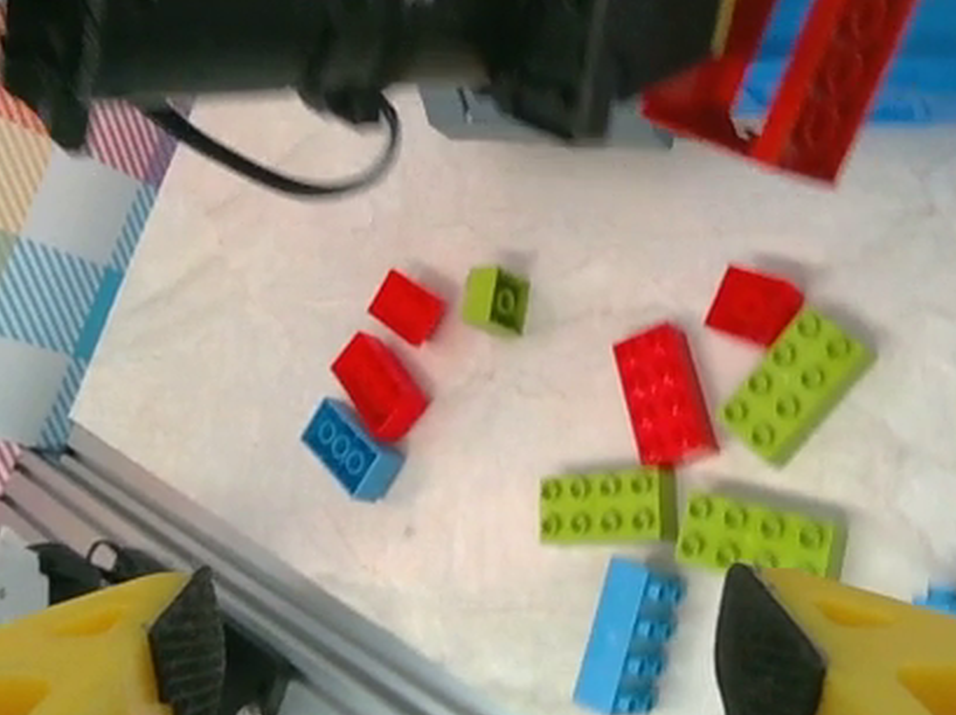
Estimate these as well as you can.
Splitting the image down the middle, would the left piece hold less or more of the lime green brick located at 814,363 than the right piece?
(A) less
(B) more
A
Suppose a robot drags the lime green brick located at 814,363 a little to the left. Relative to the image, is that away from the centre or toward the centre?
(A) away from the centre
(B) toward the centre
B
